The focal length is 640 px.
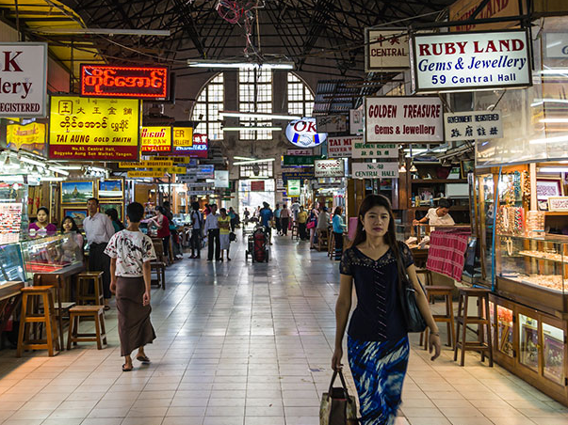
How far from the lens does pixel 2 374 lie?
5916mm

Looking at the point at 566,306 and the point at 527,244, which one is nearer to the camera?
the point at 566,306

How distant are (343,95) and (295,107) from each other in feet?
57.9

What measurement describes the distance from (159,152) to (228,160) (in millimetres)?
20833

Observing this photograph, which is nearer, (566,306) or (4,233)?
(566,306)

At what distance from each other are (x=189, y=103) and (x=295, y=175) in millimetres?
10521

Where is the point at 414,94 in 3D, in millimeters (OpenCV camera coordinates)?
(1391, -1263, 7016)

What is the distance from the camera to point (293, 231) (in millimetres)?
34087

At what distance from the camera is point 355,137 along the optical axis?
12784 millimetres

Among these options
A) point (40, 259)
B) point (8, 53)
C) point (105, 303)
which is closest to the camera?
point (8, 53)

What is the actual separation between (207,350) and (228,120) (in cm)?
2360

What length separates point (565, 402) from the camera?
5.03 meters

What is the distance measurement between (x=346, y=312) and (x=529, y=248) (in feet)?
10.5

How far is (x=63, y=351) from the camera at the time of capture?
7.09 m

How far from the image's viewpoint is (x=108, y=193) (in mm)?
15617

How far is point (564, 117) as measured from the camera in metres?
6.68

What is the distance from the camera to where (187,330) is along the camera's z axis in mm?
8162

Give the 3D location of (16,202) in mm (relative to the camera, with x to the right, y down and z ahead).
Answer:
(-4264, -157, 9933)

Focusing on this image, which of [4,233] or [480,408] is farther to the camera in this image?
[4,233]

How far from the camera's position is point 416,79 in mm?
6399

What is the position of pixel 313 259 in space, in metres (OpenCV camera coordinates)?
(0.83, 1.38, 18.87)

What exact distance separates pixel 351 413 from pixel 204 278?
10778 millimetres

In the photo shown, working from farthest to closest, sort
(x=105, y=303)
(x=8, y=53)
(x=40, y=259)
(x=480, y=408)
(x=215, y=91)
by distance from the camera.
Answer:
(x=215, y=91) → (x=105, y=303) → (x=40, y=259) → (x=8, y=53) → (x=480, y=408)
